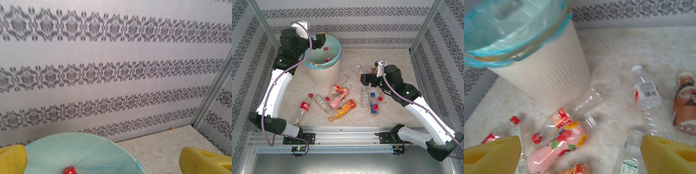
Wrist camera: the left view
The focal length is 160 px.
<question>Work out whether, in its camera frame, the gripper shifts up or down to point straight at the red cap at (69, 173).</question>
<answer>Down.</answer>
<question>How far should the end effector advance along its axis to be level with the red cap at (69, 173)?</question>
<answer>About 17.4 centimetres.</answer>
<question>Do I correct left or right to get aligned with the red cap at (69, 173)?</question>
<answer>Left.</answer>
